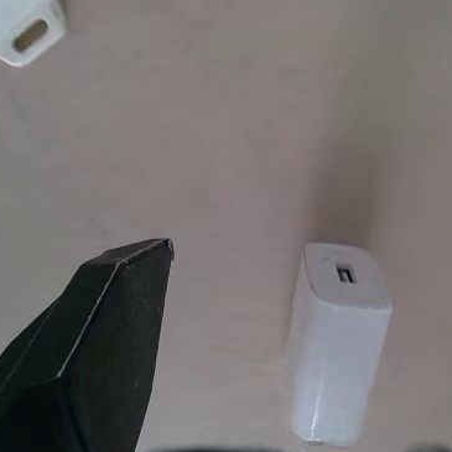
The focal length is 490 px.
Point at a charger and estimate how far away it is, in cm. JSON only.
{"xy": [338, 338], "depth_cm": 13.3}
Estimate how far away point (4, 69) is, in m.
0.135
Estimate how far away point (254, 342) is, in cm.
17.5
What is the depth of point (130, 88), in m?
0.143
